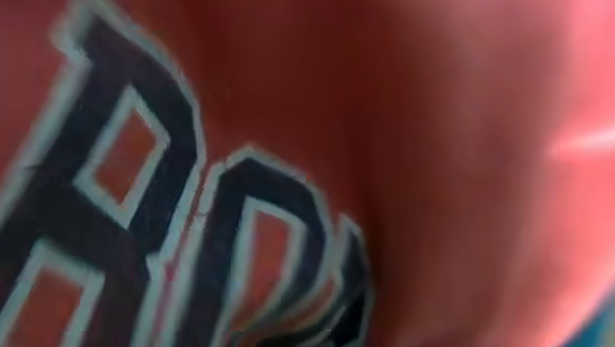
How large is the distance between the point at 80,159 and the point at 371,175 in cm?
10.0

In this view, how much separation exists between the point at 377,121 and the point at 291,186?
0.123 ft

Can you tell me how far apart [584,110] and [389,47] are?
86mm

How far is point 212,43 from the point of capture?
18.6cm

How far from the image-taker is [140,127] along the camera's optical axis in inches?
7.20

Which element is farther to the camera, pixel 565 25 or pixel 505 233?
pixel 565 25

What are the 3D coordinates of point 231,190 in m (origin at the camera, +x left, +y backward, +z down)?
(0.026, -0.179, 0.006)

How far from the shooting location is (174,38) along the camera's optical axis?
186 millimetres

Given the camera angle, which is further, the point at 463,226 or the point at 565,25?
the point at 565,25

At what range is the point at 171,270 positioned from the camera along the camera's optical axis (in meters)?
0.17

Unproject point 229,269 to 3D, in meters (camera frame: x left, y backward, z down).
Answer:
(0.026, -0.169, 0.032)

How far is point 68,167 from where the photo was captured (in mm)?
179

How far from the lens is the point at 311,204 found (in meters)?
0.17

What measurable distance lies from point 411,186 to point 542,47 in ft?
0.26

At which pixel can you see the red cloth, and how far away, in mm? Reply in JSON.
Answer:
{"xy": [457, 165], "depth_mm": 174}

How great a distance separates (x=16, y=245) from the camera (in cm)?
17.0

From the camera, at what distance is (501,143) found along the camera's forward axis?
0.593ft
